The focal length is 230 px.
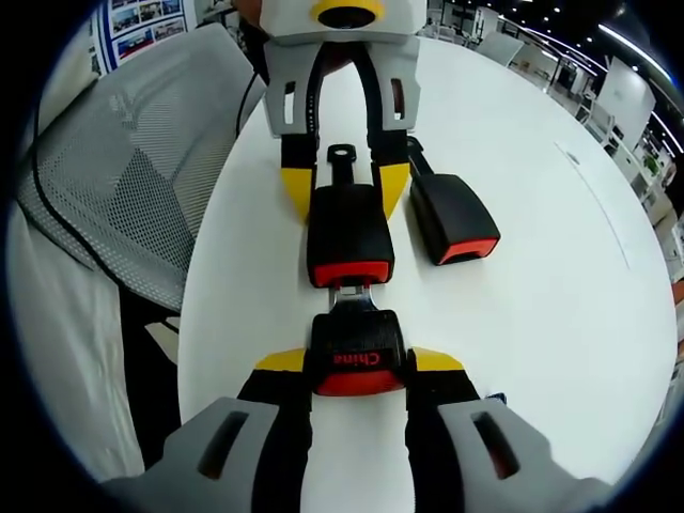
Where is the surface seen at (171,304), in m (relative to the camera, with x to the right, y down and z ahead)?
(-0.139, 0.038, 0.135)

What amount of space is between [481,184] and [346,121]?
17.9 cm

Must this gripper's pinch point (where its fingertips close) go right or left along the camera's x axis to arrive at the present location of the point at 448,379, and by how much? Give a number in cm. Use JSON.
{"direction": "right", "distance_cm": 3.7}

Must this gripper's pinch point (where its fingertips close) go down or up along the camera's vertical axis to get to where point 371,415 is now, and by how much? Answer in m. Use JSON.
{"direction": "down", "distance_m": 0.033}

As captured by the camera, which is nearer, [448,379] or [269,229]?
[448,379]

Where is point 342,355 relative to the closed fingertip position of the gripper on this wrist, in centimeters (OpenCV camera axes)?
(-0.7, -1.2, -1.8)

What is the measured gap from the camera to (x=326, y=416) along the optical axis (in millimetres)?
110

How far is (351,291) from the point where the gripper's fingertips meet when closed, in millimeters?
42

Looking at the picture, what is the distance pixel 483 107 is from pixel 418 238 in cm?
35.8

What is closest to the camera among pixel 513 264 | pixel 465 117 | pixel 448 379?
pixel 448 379

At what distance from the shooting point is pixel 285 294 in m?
0.15

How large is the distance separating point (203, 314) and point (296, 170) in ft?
0.40

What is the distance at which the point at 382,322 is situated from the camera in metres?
0.12

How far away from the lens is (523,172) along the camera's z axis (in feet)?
0.72

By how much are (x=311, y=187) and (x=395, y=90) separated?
0.284 ft

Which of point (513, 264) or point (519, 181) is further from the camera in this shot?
point (519, 181)

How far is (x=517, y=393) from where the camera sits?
108 millimetres

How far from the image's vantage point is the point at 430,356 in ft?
0.31

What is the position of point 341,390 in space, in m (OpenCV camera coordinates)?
(-0.003, 0.069, 0.102)

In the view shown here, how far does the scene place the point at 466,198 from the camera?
0.498 feet

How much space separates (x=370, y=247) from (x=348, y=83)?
0.36m

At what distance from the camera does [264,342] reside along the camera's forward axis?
0.13m

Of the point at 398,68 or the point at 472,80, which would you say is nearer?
the point at 398,68

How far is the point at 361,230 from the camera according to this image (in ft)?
0.45

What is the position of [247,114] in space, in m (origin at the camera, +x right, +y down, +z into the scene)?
(-0.161, -0.225, 0.285)

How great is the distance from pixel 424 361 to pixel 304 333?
7.7 cm

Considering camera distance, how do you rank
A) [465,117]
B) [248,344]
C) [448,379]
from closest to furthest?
[448,379] → [248,344] → [465,117]
